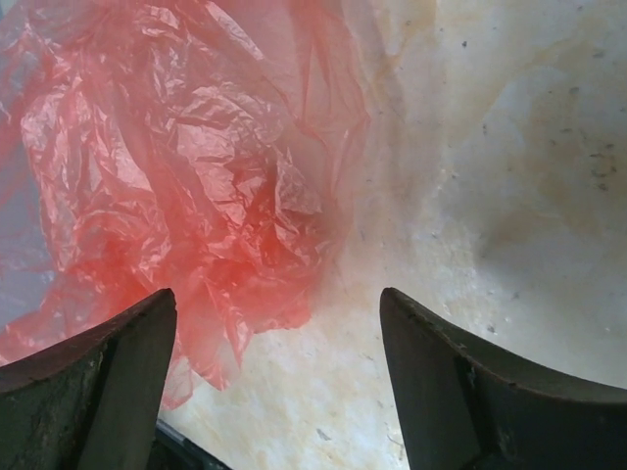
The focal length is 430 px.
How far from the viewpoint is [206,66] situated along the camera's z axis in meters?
0.176

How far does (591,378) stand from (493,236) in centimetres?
5.4

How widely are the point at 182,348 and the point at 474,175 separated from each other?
5.98 inches

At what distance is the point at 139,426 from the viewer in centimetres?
10.7

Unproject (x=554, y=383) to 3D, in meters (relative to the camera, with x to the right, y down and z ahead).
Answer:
(0.040, 0.025, 0.072)

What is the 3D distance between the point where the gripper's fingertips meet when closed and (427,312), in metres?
0.053

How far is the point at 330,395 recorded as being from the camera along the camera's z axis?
0.241 m

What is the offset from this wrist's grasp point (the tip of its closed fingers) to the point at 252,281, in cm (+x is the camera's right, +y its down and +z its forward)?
(-1.7, 0.1, 5.3)

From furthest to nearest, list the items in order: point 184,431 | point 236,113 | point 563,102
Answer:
1. point 184,431
2. point 236,113
3. point 563,102

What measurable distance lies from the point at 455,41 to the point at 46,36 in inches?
6.78

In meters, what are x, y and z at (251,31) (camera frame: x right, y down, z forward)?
(-0.026, -0.085, 0.176)

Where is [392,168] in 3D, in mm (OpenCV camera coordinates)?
(32, -27, 176)

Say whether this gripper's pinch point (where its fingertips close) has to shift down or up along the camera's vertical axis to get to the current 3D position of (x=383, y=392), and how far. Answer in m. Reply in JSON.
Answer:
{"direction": "down", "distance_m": 0.056}

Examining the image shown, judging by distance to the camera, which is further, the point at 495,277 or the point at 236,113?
the point at 236,113

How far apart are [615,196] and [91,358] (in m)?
0.140

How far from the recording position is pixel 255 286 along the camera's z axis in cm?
20.2

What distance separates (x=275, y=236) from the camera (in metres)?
0.197

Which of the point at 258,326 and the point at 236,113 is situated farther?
the point at 258,326

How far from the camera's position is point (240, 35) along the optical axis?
17.4cm

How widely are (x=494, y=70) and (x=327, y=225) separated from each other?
9.6 cm

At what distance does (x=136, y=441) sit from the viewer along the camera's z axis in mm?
105

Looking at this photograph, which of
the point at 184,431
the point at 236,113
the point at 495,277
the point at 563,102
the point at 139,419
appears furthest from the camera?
the point at 184,431

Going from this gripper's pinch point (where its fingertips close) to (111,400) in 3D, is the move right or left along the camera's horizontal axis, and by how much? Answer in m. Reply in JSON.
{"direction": "left", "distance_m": 0.031}

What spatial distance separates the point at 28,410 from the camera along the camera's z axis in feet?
0.197

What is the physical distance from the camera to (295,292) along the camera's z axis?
0.707 ft

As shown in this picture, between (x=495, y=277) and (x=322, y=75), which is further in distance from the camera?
(x=322, y=75)

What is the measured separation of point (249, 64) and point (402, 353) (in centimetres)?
13.0
